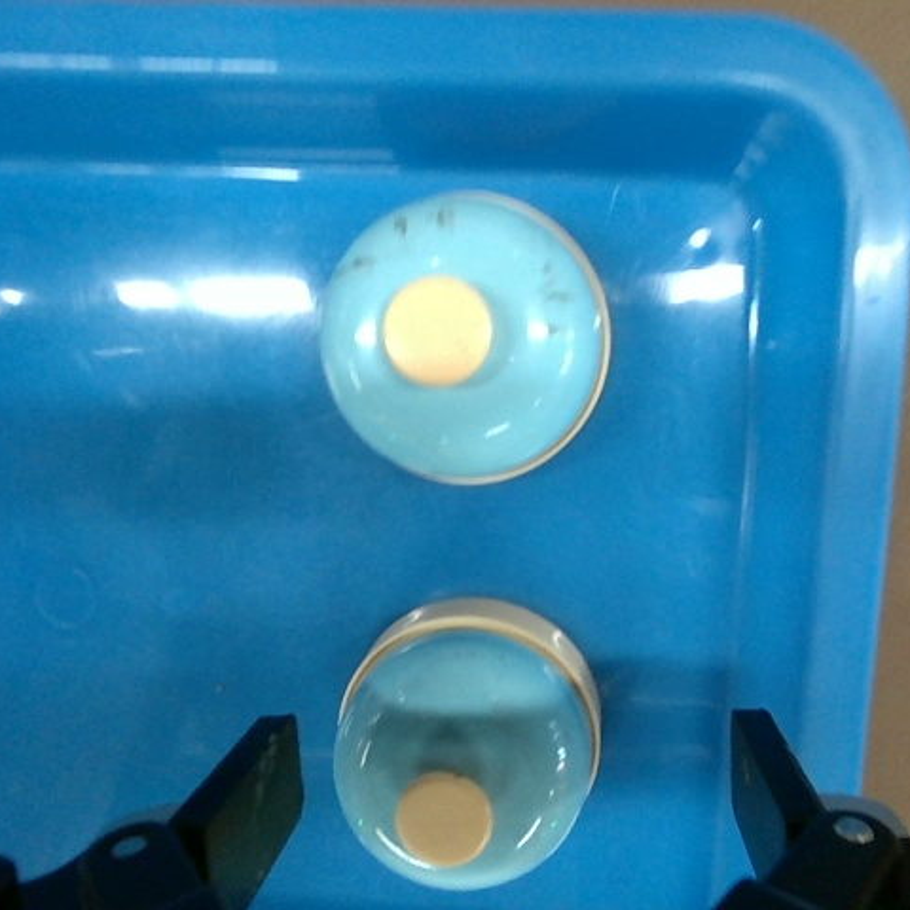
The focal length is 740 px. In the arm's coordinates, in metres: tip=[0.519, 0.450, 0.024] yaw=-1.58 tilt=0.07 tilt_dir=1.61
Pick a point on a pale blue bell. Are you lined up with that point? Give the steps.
Pale blue bell: pixel (467, 740)
Going straight down, the gripper lands at: (515, 725)
Offset right in the picture ≈ -0.008 m
Offset up in the picture ≈ 0.004 m
Picture right, in the arm's axes = (cos(yaw), sin(yaw)) = (cos(-1.58), sin(-1.58)) = (-0.009, -1.000)
Picture up, in the arm's axes = (-sin(yaw), cos(yaw)) = (1.000, -0.009)
Move = offset right · picture right + offset up · picture up = -0.008 · (-0.009, -1.000) + 0.004 · (1.000, -0.009) = (0.004, 0.008) m
New position = tip + move = (0.519, 0.450) + (0.004, 0.008) = (0.523, 0.458) m
Length of the move = √(0.004² + 0.008²) = 0.009 m
Lined up (within 0.02 m)? 0.009 < 0.02, so yes
